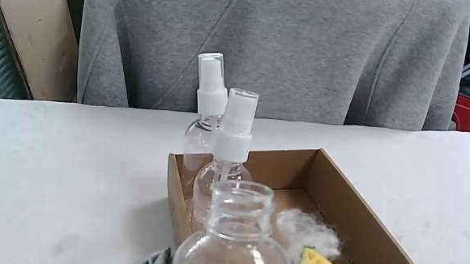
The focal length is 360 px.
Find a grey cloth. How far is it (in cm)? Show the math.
Location: (362, 55)
Opposite edges: (79, 58), (463, 58)
Apparent span = 463 − 79 = 384 px
Actual span ≈ 52.2 cm
Depth = focal length × actual span ÷ apparent span = 360 × 52.2 ÷ 384 = 48.9 cm
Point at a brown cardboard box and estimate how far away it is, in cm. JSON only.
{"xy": [305, 178], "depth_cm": 37.6}
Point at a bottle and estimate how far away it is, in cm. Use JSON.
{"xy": [232, 139], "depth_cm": 21.9}
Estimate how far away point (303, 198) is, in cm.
37.3
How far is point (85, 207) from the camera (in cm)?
34.0
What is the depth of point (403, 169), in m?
0.446
